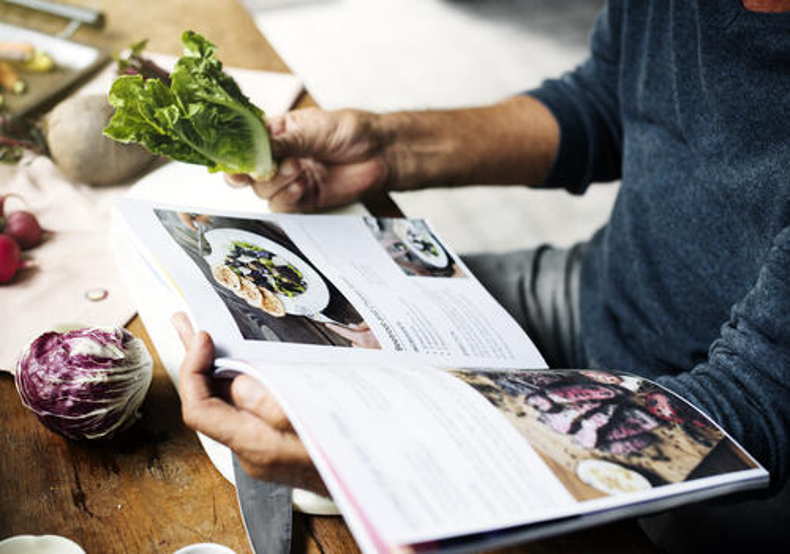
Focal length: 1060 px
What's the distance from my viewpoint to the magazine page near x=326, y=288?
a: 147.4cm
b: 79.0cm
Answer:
b
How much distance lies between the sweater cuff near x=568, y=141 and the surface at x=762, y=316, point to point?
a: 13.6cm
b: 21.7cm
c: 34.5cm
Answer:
c
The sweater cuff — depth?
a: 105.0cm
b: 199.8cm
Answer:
a
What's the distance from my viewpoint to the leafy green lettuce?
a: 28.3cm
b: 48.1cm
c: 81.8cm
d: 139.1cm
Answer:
c
